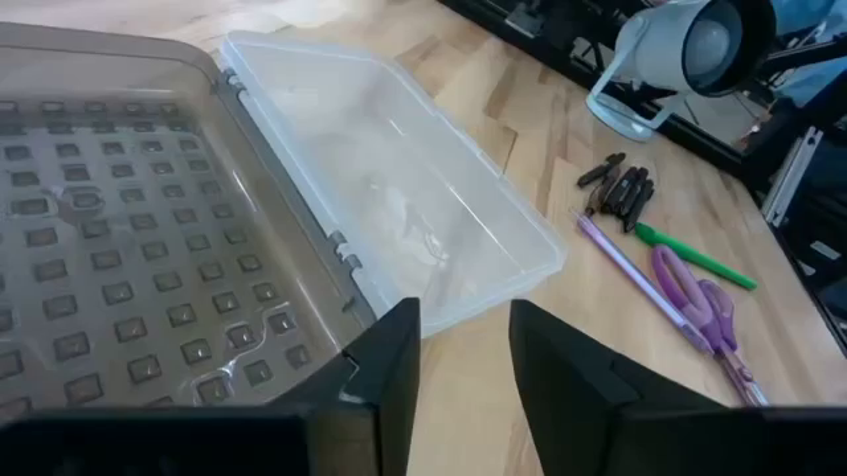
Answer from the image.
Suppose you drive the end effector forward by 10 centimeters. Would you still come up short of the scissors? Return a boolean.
True
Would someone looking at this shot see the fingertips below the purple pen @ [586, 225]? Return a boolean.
True
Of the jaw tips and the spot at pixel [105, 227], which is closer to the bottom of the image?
The jaw tips
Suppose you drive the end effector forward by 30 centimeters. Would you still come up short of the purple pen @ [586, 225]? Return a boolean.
False
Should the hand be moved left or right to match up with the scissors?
Right
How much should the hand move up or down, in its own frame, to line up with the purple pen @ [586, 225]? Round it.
3 centimeters down
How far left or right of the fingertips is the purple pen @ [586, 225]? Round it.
10 centimeters right
